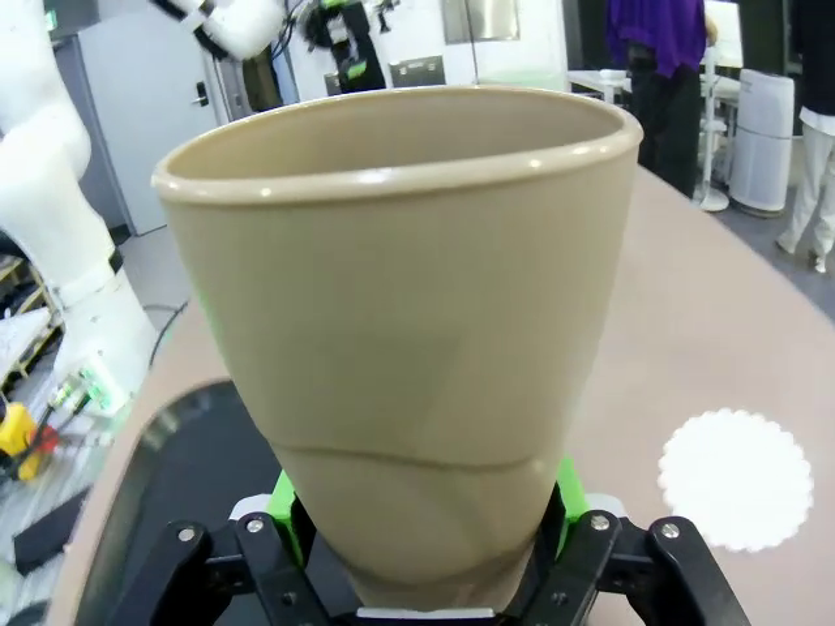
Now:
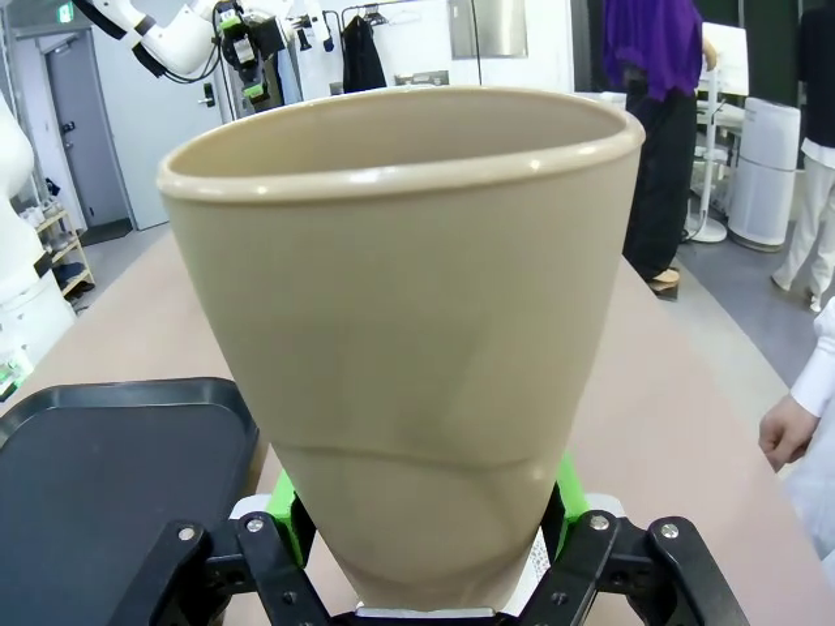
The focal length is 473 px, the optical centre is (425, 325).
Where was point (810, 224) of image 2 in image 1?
[811, 189]
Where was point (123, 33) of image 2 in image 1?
[184, 15]
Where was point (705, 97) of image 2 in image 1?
[703, 70]
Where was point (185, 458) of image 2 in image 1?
hidden
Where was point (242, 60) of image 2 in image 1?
[334, 42]
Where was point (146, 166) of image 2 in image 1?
[143, 169]
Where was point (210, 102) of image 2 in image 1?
[203, 101]
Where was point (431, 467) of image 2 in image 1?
moved
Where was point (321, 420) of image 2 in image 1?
on the gripper
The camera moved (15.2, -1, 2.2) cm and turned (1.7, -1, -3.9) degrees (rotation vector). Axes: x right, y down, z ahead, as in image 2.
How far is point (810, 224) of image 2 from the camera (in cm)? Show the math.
Same point in image 1: (811, 189)
Lens distortion: too large to triangulate
Estimated depth ~ 163.3 cm
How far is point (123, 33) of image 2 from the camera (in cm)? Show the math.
Same point in image 1: (184, 15)
Lens distortion: too large to triangulate
Estimated depth ~ 52.0 cm
